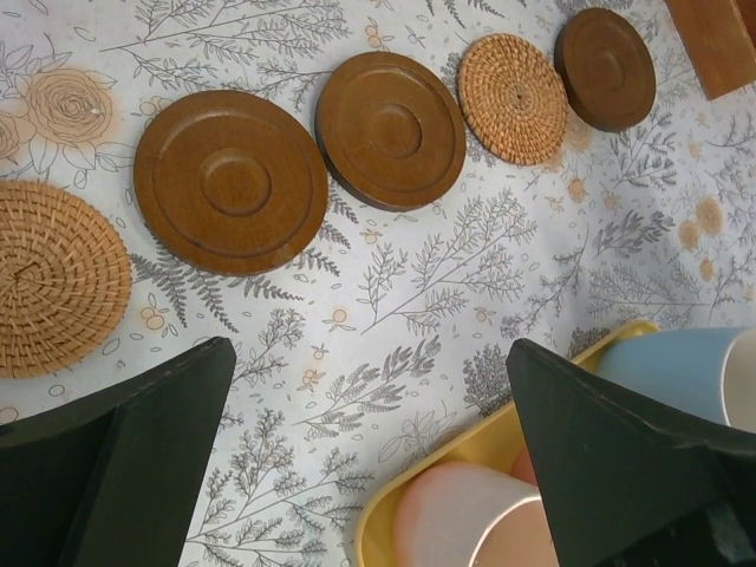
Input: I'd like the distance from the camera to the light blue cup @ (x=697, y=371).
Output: roughly 283 mm
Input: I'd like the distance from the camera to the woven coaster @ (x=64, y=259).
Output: roughly 230 mm
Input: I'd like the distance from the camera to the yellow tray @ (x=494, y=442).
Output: roughly 321 mm
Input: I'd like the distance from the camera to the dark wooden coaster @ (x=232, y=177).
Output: roughly 267 mm
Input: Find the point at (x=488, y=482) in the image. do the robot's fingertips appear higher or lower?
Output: higher
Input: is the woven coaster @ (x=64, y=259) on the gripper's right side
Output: no
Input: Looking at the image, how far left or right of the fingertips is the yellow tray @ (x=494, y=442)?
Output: right 83 mm
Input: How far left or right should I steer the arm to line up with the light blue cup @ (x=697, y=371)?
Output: right 201 mm
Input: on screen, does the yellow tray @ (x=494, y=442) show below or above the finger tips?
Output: below
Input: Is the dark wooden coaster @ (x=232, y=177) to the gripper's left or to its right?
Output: left
